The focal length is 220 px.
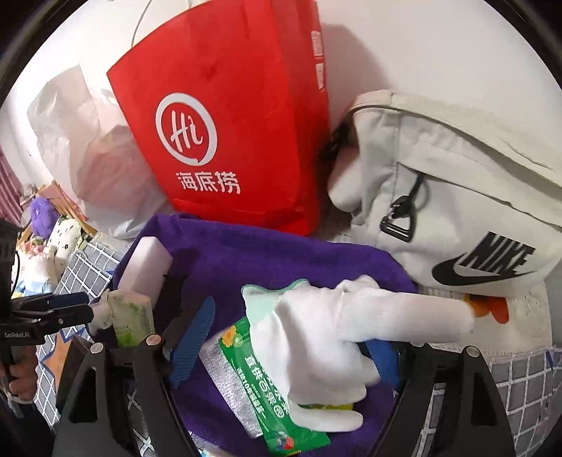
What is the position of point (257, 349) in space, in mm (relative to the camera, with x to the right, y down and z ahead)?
(-21, 81, 145)

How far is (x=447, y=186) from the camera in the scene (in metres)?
0.130

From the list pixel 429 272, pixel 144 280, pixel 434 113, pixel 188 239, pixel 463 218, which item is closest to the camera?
pixel 434 113

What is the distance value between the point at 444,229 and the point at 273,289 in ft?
0.578

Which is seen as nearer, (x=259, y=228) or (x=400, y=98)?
(x=400, y=98)

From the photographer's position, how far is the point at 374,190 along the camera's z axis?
7.19 inches

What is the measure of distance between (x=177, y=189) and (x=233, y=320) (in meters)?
0.184

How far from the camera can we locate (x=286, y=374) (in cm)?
11.7

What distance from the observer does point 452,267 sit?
0.511ft

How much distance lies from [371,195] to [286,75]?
0.128 metres

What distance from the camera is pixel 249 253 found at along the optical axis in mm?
252

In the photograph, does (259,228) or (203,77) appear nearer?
(203,77)

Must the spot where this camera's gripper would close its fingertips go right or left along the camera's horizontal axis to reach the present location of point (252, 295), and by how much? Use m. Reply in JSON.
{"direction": "left", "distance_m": 0.030}

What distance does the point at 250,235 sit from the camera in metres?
0.239

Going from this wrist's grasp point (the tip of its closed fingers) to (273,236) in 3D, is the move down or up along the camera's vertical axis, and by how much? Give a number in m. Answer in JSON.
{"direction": "up", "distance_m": 0.040}

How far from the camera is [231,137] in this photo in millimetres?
170

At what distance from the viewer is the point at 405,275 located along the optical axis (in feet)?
0.575

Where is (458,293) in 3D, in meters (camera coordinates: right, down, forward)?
(0.197, 0.062, 0.183)

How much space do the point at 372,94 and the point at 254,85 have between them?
3.66 inches

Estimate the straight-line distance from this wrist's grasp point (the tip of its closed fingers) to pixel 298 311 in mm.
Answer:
13

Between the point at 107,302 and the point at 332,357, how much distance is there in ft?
0.743

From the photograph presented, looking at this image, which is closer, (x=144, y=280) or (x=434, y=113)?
(x=434, y=113)

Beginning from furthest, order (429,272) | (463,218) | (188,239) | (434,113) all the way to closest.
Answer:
(188,239) → (429,272) → (463,218) → (434,113)

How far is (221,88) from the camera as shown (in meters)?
0.134

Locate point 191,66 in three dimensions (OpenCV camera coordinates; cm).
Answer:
(-7.7, -14.1, 12.2)

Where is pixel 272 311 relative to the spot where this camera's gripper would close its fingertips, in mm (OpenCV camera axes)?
(-11, 16, 23)

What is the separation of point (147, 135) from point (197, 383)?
0.277m
